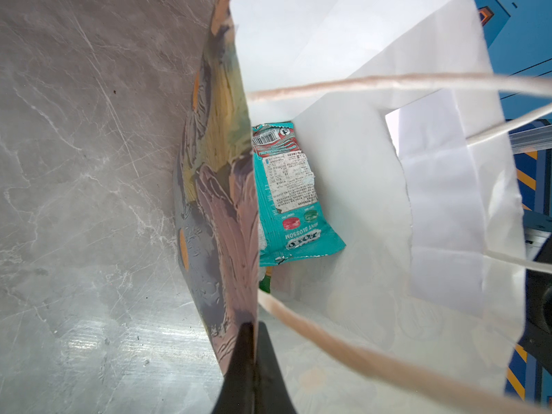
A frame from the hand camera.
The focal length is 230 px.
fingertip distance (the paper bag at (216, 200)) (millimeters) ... 56
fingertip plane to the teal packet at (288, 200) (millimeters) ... 171
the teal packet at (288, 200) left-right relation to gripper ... right
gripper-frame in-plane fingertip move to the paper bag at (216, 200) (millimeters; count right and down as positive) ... [-18, -41]
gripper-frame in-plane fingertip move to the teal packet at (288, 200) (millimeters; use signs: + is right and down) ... [38, 27]
